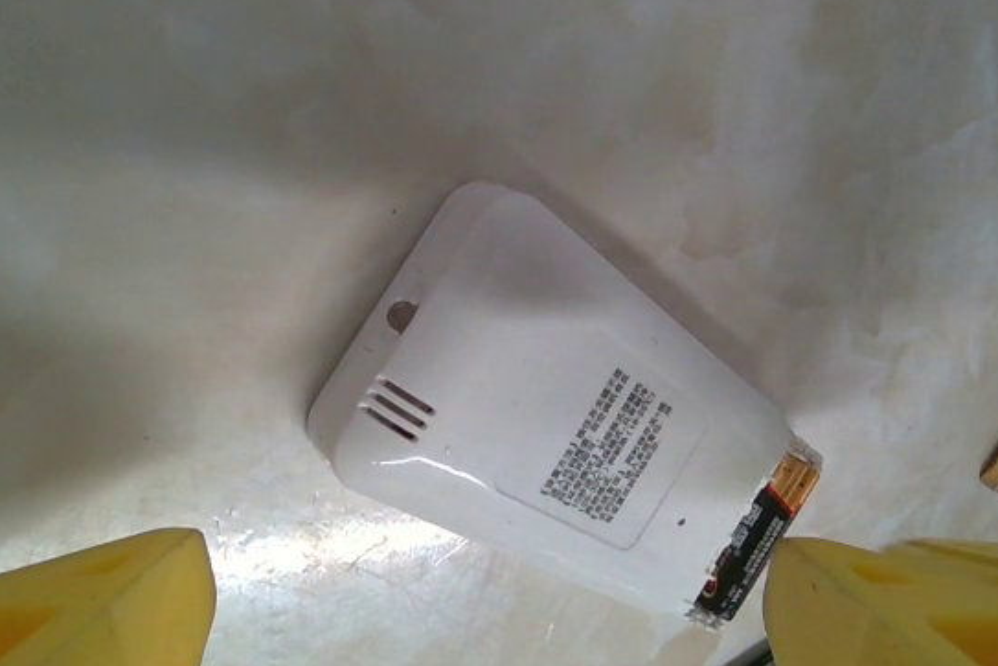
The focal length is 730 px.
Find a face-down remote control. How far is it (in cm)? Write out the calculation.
Pixel: (533, 413)
Edges: (498, 547), (657, 305)
Size in the image = √((657 - 498)² + (547 - 305)²) = 290 px
Real size ≈ 5.2 cm
Distance from the camera = focal length × real size / size in the image = 730 × 5.2 / 290 = 13.1 cm
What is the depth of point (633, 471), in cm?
13.5
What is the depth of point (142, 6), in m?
0.09
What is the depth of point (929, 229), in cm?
20.1
